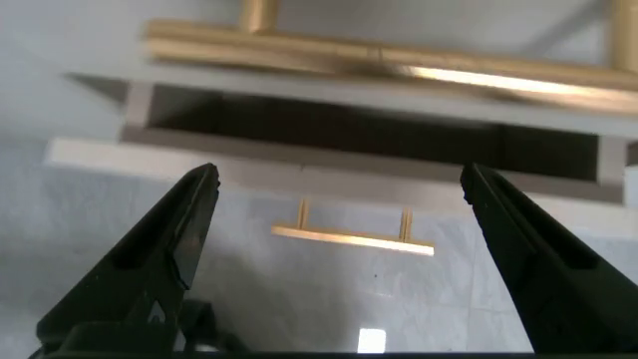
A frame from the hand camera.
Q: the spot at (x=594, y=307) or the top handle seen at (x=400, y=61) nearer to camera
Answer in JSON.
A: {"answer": "spot at (x=594, y=307)"}
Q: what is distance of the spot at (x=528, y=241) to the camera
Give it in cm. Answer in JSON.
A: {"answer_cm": 9}
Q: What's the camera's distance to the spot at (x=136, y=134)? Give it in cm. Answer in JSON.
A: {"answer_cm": 25}
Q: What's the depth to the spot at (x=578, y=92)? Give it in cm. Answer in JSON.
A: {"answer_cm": 9}
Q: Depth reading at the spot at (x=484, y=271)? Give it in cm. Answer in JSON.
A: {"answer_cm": 69}
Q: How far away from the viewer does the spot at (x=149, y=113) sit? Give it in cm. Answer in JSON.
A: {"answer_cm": 25}
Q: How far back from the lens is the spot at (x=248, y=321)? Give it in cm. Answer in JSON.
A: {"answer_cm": 72}
